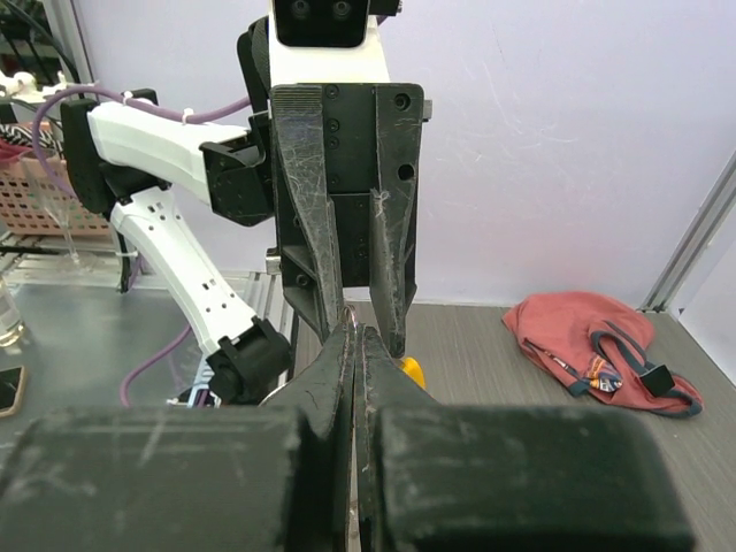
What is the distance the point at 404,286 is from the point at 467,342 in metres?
0.586

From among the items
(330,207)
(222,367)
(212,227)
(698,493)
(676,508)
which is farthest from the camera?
(212,227)

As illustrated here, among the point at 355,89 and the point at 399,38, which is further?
the point at 399,38

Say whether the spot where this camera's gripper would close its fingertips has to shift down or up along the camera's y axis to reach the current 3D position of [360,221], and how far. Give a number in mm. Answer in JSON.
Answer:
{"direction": "up", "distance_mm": 47}

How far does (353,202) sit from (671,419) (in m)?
0.676

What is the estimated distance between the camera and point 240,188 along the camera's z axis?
0.337 metres

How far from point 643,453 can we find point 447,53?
2.269ft

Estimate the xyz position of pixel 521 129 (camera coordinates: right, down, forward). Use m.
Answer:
(0.247, -0.235, 0.696)

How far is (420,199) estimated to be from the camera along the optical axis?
766mm

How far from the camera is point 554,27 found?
61.3 cm

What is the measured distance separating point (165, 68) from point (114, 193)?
258 mm

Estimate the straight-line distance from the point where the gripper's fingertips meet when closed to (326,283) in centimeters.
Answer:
4.3

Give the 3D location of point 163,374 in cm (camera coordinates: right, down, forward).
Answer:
(-28.4, 13.4, 64.4)

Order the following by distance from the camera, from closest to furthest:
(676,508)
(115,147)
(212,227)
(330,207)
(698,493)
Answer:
(676,508), (330,207), (115,147), (698,493), (212,227)

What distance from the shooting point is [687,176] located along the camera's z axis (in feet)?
2.460

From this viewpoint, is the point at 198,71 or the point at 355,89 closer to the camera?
the point at 355,89

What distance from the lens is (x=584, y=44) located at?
0.627m

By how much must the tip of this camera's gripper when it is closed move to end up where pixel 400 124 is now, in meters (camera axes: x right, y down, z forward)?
(0.020, -0.088, 0.052)

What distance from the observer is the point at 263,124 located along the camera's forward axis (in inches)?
12.00

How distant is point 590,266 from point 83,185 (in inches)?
32.53

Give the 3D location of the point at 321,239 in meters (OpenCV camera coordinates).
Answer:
(-0.017, -0.017, 0.189)

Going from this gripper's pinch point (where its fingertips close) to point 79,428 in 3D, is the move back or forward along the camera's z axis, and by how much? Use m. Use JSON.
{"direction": "back", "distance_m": 0.116}

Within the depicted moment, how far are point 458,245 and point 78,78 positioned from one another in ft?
2.079

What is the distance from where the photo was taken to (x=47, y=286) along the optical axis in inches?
30.20

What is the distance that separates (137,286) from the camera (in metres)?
0.786

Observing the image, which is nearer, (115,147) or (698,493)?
(115,147)

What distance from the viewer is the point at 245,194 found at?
0.338 metres
